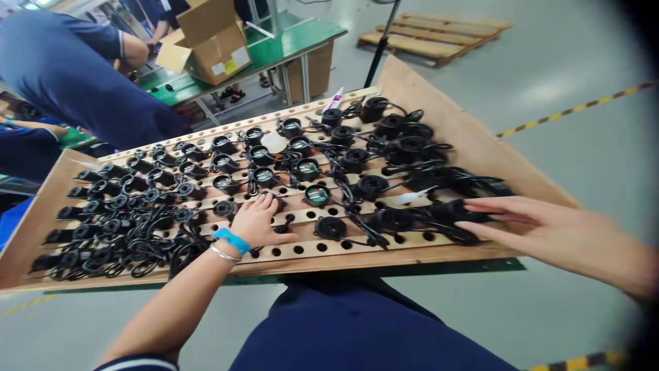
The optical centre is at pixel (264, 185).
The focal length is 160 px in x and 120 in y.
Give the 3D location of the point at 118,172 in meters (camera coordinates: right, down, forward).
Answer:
(-0.580, -0.068, 0.647)

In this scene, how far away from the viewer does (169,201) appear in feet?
1.88

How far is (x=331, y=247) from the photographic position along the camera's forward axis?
367mm

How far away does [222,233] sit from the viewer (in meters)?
0.27

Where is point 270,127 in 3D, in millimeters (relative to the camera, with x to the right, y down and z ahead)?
(23, -277, 585)

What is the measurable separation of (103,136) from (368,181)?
1023 mm

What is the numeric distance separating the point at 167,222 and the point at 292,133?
545 millimetres

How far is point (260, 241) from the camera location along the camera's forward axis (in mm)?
279

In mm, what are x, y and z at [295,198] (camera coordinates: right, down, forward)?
(85, 50, 445)

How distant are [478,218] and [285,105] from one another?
6.106 ft

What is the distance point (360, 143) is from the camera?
0.46 m

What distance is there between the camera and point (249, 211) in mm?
321

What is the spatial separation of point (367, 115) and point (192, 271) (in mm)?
646

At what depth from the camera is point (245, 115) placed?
1870 mm

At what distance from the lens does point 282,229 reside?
1.326 ft

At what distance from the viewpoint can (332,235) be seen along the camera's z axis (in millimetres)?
316
